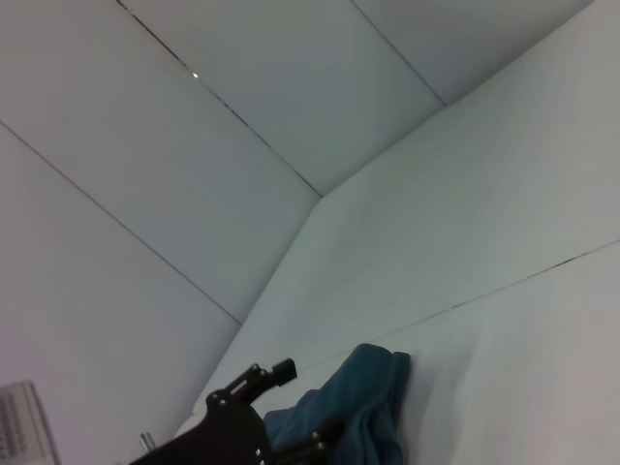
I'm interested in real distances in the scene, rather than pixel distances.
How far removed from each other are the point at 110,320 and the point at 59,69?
462mm

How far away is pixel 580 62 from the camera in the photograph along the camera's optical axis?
745mm

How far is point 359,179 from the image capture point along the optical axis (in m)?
1.22

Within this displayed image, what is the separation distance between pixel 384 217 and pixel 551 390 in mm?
545

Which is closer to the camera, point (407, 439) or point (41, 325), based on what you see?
point (407, 439)

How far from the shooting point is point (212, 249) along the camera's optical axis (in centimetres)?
114.4

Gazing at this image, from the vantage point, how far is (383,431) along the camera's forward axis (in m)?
0.46

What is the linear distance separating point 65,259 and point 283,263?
420mm

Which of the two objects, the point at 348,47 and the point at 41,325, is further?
the point at 348,47

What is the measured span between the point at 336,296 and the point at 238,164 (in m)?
0.53

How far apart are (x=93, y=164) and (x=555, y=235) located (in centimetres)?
82.0

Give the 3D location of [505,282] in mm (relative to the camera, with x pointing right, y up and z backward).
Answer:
(166, -41, -516)

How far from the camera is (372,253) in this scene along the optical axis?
83.0 centimetres

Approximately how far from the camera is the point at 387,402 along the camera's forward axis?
1.591 feet

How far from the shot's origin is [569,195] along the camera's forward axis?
21.18 inches

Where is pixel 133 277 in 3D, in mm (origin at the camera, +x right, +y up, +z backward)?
(-317, -73, -1026)

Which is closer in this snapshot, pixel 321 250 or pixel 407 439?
pixel 407 439

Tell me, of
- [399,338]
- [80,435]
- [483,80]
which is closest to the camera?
[399,338]

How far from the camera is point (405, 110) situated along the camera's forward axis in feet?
3.68

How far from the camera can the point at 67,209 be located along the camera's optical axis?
997 millimetres

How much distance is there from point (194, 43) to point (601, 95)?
2.669 feet

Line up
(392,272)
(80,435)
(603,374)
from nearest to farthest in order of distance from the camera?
(603,374)
(392,272)
(80,435)

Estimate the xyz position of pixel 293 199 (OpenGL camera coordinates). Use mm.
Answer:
(-50, 82, -1315)
